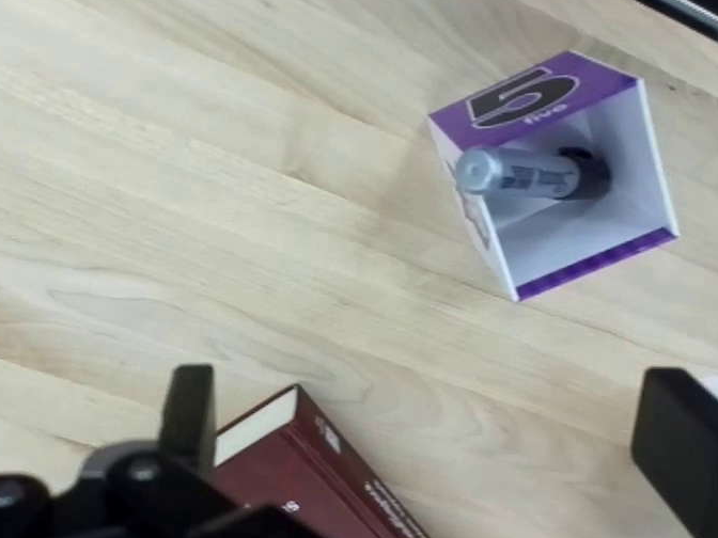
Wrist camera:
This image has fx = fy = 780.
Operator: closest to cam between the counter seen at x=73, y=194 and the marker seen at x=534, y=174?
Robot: The marker is nearer the lens.
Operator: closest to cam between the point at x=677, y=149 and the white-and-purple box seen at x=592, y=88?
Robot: The white-and-purple box seen at x=592, y=88 is nearer the lens.
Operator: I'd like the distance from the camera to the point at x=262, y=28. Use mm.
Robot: 396 mm from the camera.
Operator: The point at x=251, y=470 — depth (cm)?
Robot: Close to 45 cm.
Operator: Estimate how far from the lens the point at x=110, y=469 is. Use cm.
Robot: It's about 11 cm away.
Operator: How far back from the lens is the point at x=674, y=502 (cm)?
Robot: It's 15 cm away.
